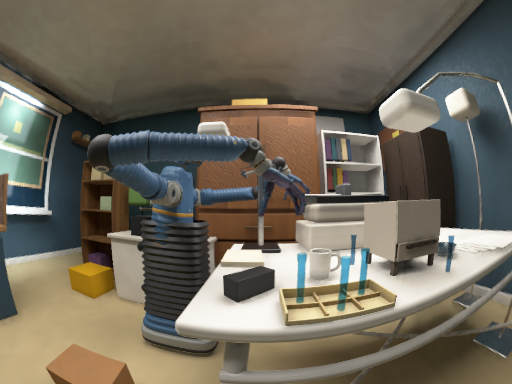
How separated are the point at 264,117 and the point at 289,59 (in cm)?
114.3

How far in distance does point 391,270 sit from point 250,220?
1500 millimetres

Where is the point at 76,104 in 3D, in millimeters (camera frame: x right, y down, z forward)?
(-3576, -1743, 2472)

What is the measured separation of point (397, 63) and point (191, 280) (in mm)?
3523

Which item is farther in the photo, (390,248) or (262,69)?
(262,69)

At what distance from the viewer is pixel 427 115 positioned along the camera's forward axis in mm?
628

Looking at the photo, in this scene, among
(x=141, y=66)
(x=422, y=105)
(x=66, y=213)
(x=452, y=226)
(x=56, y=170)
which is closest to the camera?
(x=422, y=105)

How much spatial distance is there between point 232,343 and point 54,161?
164.54 inches

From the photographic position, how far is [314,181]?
6.285 feet

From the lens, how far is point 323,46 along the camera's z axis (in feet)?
6.35

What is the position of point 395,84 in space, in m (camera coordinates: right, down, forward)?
(2.251, -1.735, 2.278)

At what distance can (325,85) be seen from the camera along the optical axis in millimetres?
2825

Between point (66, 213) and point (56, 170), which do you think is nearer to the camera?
point (56, 170)

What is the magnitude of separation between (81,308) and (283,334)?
2.01m

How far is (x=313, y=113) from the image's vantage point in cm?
201.0

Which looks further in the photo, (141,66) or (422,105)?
(141,66)

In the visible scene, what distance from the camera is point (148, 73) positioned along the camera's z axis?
7.643ft

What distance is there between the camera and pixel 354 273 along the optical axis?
0.55 m

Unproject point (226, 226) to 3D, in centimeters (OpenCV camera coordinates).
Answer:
(-28.9, 33.8, 189.2)

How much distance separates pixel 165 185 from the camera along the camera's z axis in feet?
2.91

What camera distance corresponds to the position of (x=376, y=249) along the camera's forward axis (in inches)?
22.01

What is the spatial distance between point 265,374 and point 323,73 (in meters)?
3.29

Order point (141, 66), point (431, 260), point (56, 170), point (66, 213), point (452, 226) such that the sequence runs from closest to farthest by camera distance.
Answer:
point (431, 260), point (452, 226), point (141, 66), point (56, 170), point (66, 213)
